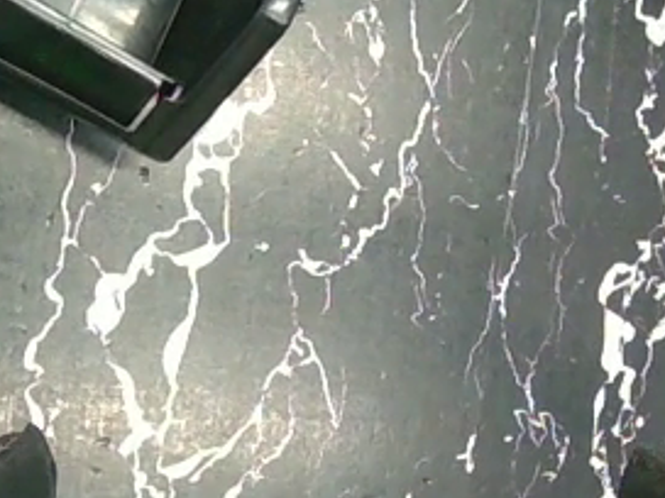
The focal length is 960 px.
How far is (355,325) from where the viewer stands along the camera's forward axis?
1.173 feet

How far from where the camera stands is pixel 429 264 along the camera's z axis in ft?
1.21

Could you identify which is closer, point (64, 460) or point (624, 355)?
point (64, 460)

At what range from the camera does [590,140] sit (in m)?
0.40

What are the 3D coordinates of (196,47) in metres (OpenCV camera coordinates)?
(-0.039, -0.058, 0.282)

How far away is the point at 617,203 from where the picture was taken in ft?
1.33

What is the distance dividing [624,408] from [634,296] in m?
0.05

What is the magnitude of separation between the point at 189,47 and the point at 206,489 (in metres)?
0.15

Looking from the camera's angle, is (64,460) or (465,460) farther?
(465,460)

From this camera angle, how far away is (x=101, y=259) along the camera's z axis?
315 millimetres

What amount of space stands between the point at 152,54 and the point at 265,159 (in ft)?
0.17

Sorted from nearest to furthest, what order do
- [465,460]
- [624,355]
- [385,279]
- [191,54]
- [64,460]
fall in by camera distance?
[191,54] → [64,460] → [385,279] → [465,460] → [624,355]

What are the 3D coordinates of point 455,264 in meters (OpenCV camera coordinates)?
(0.048, 0.007, 0.374)

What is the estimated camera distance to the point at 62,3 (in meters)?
0.30

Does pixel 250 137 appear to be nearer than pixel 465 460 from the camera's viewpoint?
Yes

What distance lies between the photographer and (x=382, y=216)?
0.36 m

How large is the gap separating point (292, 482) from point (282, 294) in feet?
0.23

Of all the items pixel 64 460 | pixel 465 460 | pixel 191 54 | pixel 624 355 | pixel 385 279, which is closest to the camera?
pixel 191 54

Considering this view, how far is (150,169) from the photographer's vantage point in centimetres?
31.9

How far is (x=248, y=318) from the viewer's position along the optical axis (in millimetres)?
339

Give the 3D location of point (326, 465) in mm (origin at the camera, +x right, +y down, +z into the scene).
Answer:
(-2, 82, 358)

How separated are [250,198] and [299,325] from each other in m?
0.05

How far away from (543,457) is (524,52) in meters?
0.17
